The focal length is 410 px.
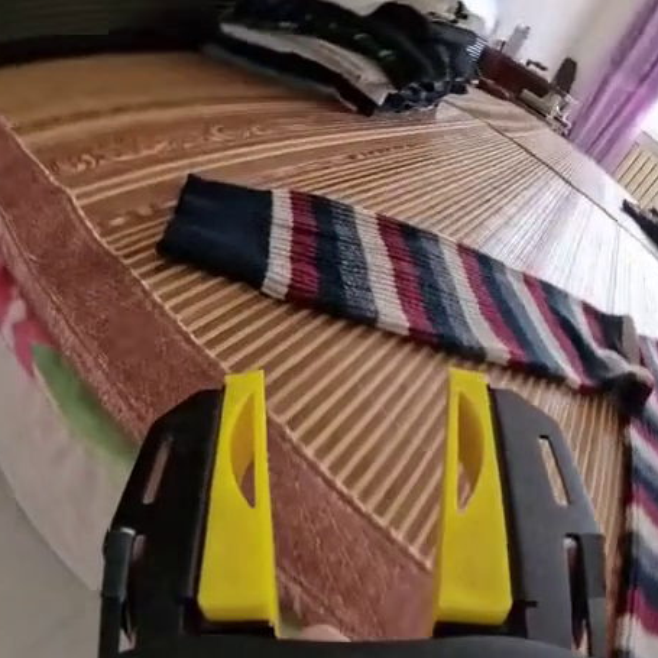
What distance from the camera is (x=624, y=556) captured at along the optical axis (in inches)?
10.90

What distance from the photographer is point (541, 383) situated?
38.1cm

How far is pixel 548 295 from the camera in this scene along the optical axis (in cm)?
50.9

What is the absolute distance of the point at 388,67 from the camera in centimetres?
78.8

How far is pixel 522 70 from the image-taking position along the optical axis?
233.7 centimetres
